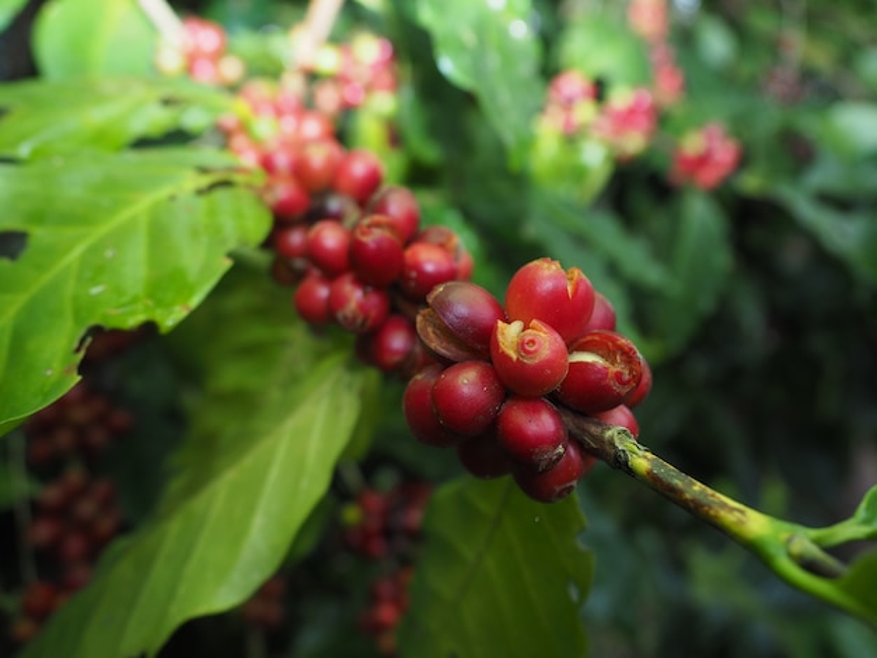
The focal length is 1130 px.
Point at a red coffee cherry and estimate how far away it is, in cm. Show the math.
Position in the image: (551, 297)
Edges: (509, 282), (591, 311)
Size in the image = sqrt((591 - 509)^2 + (311 - 282)^2) = 87 px
Physical size: about 1.5 cm
Depth = focal length * physical size / size in the image = 1130 * 1.5 / 87 = 19.5 cm
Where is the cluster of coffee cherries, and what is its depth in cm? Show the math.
Position in the image: (524, 375)
Edges: (406, 417), (628, 339)
Size in the image = sqrt((628 - 406)^2 + (417 - 339)^2) = 235 px
Physical size: about 3.9 cm
Depth = focal length * physical size / size in the image = 1130 * 3.9 / 235 = 18.8 cm
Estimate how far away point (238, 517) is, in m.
0.233
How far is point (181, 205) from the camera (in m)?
0.240
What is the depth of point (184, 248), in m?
0.229
